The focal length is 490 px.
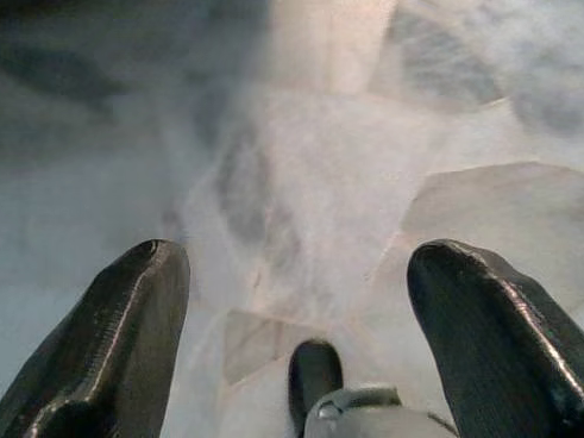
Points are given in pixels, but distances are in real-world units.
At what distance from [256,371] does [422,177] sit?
13.85 inches

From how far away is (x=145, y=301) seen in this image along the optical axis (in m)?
0.074

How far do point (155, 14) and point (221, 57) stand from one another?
0.616 ft

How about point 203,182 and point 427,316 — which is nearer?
point 427,316

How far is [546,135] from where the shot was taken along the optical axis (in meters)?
0.701

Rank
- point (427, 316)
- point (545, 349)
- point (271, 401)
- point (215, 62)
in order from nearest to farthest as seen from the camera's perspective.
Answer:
point (545, 349) < point (427, 316) < point (271, 401) < point (215, 62)

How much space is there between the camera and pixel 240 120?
70.9 cm

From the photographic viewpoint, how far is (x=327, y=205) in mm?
678

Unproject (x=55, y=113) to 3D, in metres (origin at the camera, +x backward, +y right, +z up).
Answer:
(-0.839, -0.420, 0.187)

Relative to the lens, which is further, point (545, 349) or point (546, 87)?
point (546, 87)

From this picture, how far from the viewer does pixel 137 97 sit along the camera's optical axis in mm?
789

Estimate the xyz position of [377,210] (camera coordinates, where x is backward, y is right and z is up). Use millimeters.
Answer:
(-678, 118, 12)

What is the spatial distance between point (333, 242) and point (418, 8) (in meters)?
0.373

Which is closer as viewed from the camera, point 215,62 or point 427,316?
point 427,316

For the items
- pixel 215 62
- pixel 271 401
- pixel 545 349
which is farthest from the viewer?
pixel 215 62

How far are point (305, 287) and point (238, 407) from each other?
0.182 m

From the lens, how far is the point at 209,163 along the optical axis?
705 millimetres

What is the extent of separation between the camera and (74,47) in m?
0.872

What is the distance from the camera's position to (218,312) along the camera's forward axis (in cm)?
64.9

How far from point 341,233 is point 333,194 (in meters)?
0.057

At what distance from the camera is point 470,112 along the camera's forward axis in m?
0.704

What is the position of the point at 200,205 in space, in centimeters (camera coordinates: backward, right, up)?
(-68.4, -13.1, 1.9)

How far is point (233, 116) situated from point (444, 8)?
35.1cm
